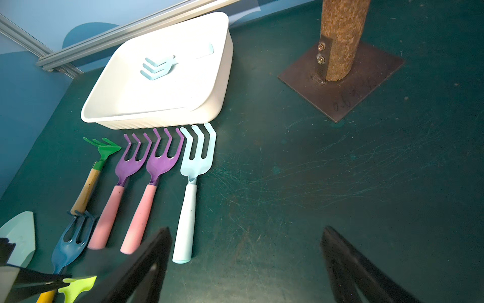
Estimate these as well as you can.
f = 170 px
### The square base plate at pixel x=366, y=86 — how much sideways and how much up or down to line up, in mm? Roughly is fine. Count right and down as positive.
[+203, -44]

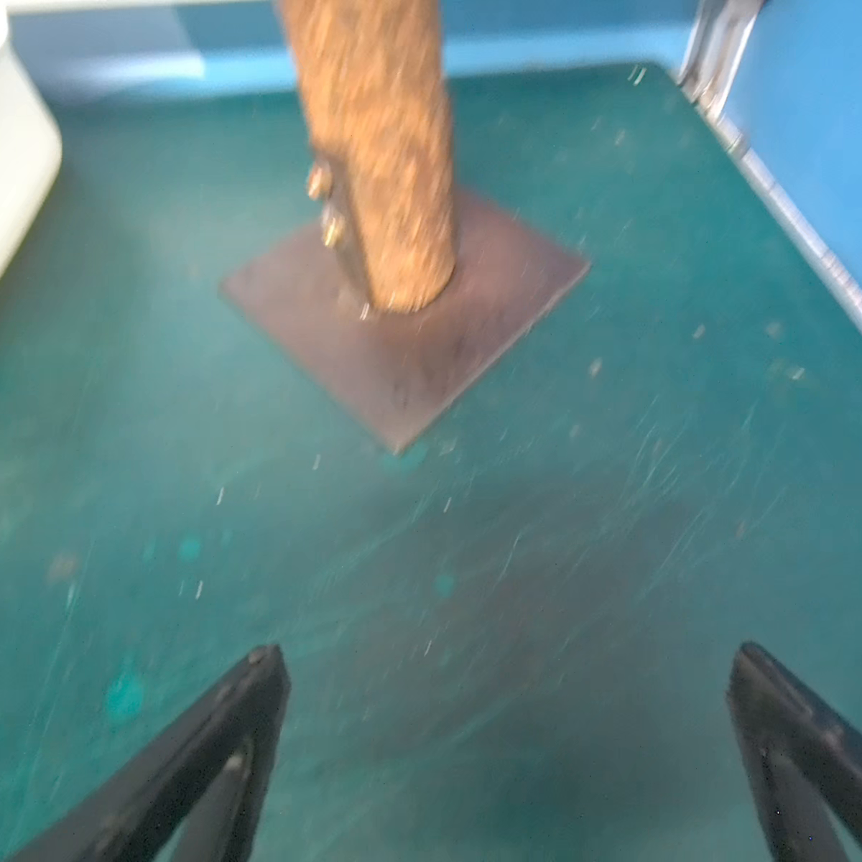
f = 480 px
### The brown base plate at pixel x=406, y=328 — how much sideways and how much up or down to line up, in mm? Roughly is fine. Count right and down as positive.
[-49, -12]

